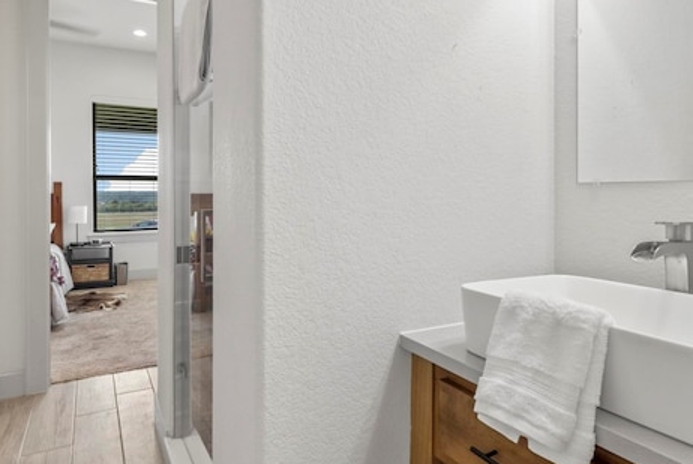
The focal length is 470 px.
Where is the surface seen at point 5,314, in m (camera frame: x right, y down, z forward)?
(-1.80, 0.43, 2.47)

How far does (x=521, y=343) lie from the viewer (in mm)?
774

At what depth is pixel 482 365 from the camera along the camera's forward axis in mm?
872

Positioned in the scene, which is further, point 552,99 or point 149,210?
point 149,210

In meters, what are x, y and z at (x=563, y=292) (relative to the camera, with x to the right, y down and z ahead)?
(0.51, 0.14, 1.14)

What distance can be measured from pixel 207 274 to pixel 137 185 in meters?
4.89

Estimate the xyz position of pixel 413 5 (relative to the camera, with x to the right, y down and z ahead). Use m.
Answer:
(0.14, -0.49, 0.99)

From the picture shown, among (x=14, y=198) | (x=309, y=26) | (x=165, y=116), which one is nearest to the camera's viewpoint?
(x=309, y=26)

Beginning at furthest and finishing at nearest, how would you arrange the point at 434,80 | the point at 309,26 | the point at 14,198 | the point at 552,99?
the point at 14,198 > the point at 552,99 > the point at 434,80 > the point at 309,26

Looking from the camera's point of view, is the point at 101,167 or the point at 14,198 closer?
the point at 14,198

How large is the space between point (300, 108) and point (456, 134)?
15.9 inches

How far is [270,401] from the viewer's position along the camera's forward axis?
877mm

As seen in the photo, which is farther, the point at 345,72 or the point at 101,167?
the point at 101,167

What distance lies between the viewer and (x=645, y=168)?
113 centimetres

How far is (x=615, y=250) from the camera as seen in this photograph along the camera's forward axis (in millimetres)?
1178

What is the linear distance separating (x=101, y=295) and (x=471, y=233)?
4697 millimetres

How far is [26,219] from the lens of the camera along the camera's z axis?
2.48m

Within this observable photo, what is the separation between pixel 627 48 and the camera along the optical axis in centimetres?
115

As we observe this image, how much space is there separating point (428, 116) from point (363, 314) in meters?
0.45

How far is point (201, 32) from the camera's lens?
1.35m

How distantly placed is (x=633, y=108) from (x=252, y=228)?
97cm

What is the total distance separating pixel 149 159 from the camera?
593cm

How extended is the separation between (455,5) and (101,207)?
18.6 ft
